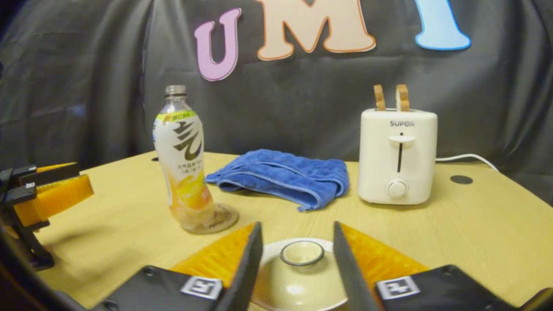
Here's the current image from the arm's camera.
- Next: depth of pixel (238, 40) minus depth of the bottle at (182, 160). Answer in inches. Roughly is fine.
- 18 in
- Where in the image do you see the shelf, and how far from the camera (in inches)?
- can't see any shelf
